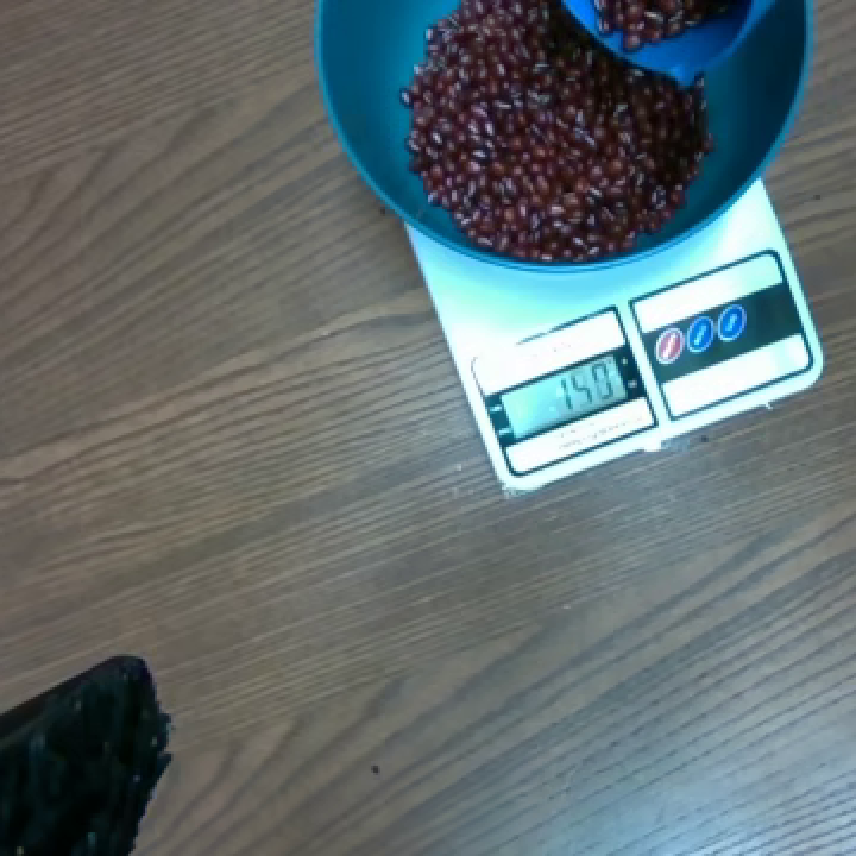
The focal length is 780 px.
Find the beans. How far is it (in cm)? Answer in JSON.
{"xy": [538, 143], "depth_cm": 30.1}
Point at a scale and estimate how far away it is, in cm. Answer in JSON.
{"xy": [731, 322], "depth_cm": 33.7}
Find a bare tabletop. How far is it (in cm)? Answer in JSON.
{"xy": [60, 357], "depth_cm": 36.2}
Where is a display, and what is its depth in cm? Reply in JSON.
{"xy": [569, 391], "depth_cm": 33.9}
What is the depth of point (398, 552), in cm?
35.5
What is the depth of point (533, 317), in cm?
33.7
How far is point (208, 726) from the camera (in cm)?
35.3
